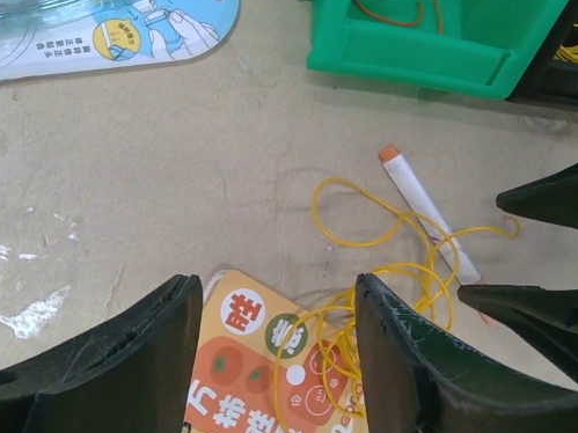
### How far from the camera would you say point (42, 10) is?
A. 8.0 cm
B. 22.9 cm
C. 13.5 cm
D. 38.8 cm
B. 22.9 cm

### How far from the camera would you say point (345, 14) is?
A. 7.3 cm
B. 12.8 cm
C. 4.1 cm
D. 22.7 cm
D. 22.7 cm

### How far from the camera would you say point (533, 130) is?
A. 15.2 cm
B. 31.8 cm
B. 31.8 cm

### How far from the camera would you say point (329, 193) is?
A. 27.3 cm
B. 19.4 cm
A. 27.3 cm

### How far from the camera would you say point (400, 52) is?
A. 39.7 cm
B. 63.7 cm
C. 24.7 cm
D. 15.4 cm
C. 24.7 cm

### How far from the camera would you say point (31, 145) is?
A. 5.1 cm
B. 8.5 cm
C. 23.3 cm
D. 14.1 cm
C. 23.3 cm

